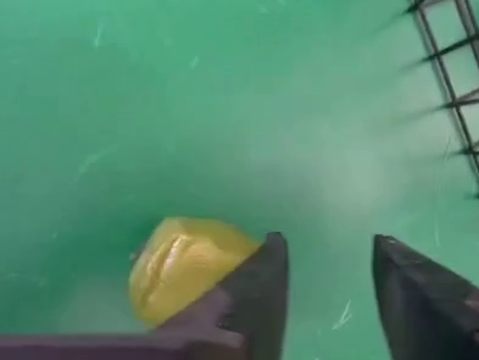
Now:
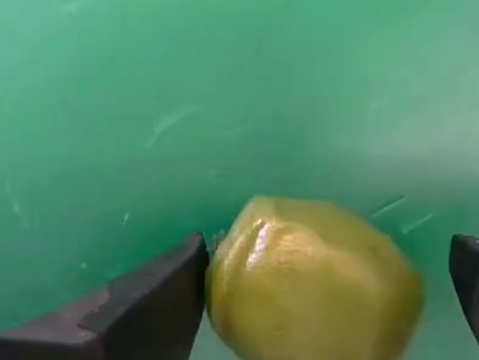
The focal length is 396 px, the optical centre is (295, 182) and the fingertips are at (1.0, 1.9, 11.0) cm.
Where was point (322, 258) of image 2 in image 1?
[217, 259]
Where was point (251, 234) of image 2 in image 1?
[168, 245]
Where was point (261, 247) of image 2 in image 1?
[175, 253]
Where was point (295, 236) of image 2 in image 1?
[199, 245]
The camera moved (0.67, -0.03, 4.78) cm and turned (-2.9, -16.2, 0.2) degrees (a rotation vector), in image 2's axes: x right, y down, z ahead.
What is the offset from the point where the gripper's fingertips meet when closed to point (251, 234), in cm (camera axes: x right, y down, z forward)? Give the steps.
Match in image 1: (168, 245)
Lens distortion: small
Corrected for the turn = (168, 245) rotated by (2.9, 16.2, -0.2) degrees = (285, 222)
Parallax in x = 285 - 251 = 34 px
Pixels from centre = 285 - 295 = -10 px
Depth = (focal length * move right - pixels from centre * move ahead) / parallax = (396 * 0.67 - (-10) * 4.78) / 34 = (265.32 - (-47.8)) / 34 = 313.12 / 34 = 9.2 cm
Right of the camera = (x - centre x) * depth / focal length = (251 - 295) * 9.2 / 396 = -1.0 cm
Down from the camera = (y - centre y) * depth / focal length = (234 - 182) * 9.2 / 396 = 1.2 cm
From the fingertips = (right, down, depth) - fingertips = (-1.0, 1.2, 9.2) - (1.0, 1.9, 11.0) = (-2.0, -0.7, -1.8) cm
If I closed now, would that point be between the fingertips? maybe
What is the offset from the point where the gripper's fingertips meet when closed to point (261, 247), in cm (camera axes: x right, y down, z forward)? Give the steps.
Match in image 1: (175, 253)
Lens distortion: small
Corrected for the turn = (175, 253) rotated by (2.9, 16.2, -0.2) degrees = (291, 230)
Parallax in x = 291 - 261 = 30 px
Pixels from centre = 291 - 295 = -4 px
Depth = (focal length * move right - pixels from centre * move ahead) / parallax = (396 * 0.67 - (-4) * 4.78) / 30 = (265.32 - (-19.12)) / 30 = 284.44 / 30 = 9.5 cm
Right of the camera = (x - centre x) * depth / focal length = (261 - 295) * 9.5 / 396 = -0.8 cm
Down from the camera = (y - centre y) * depth / focal length = (247 - 182) * 9.5 / 396 = 1.6 cm
From the fingertips = (right, down, depth) - fingertips = (-0.8, 1.6, 9.5) - (1.0, 1.9, 11.0) = (-1.8, -0.3, -1.5) cm
If I closed now, would that point be between the fingertips? yes
